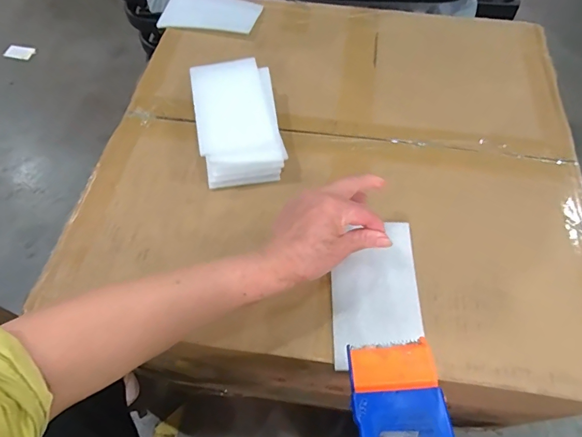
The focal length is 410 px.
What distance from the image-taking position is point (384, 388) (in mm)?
271

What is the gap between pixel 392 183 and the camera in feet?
1.468

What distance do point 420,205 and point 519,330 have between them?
151mm

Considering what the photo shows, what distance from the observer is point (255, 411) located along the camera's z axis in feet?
2.718

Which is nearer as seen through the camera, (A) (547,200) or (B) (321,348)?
(B) (321,348)

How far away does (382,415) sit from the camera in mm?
258

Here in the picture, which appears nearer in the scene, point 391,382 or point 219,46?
point 391,382

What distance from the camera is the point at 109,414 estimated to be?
0.499 m

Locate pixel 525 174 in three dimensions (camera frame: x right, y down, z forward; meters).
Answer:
(0.263, -0.049, 0.455)

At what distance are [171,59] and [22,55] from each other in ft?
4.069

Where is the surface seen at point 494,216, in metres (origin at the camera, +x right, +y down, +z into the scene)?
(0.214, -0.002, 0.426)

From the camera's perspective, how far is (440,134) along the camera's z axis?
0.494 m

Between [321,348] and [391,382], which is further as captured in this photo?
[321,348]

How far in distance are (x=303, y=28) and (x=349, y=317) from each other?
1.446 ft

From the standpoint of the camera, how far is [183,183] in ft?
1.495

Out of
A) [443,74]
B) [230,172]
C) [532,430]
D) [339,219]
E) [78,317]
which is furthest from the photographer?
[532,430]

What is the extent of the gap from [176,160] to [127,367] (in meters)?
0.254

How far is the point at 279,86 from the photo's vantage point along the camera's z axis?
0.531 meters

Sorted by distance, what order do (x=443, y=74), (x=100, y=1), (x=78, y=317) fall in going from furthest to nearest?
1. (x=100, y=1)
2. (x=443, y=74)
3. (x=78, y=317)

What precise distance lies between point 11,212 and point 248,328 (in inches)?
40.90

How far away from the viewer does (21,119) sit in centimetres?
127.2

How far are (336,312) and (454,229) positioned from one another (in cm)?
15.7

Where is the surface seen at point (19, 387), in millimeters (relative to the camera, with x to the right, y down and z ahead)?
(-152, 95, 228)
